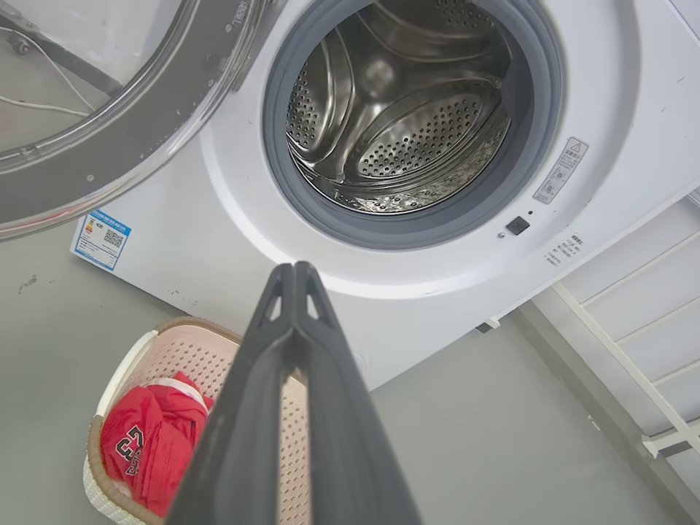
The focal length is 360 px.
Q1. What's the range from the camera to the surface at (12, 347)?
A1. ~417 millimetres

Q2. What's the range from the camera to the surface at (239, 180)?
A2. ~468 millimetres

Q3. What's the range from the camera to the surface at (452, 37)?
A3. ~683 millimetres

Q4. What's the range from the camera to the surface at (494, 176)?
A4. ~485 millimetres

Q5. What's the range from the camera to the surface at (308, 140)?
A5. ~800 millimetres

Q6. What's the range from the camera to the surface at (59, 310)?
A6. ~485 millimetres

